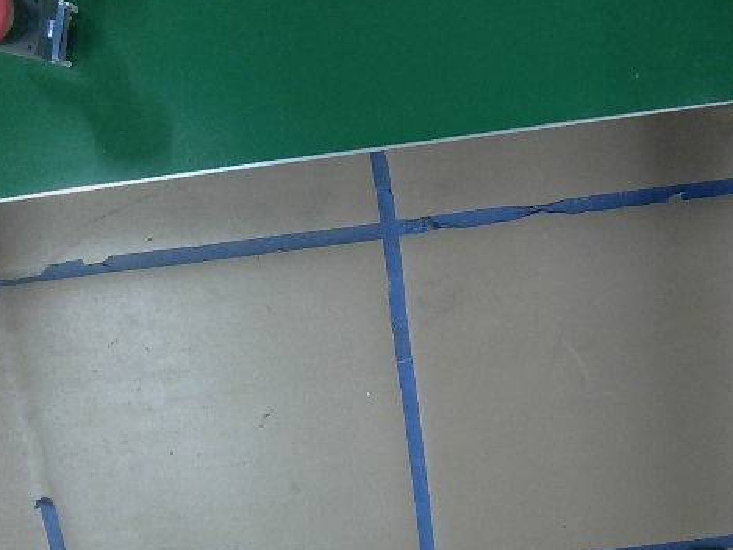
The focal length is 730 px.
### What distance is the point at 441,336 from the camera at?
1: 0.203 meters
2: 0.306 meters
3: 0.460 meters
3

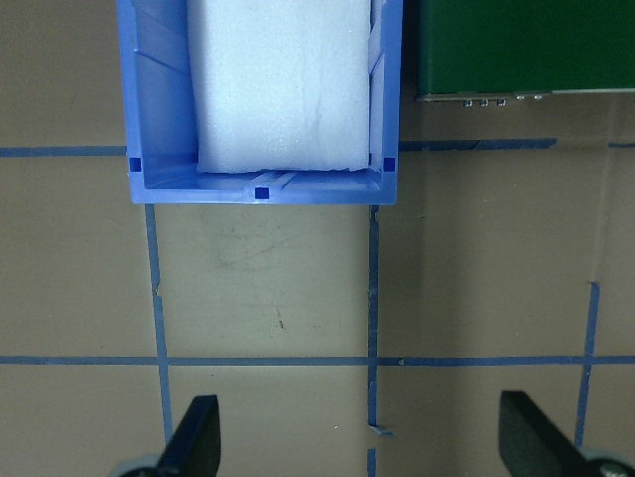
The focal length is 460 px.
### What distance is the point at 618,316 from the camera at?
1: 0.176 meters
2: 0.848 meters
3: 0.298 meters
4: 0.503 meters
4

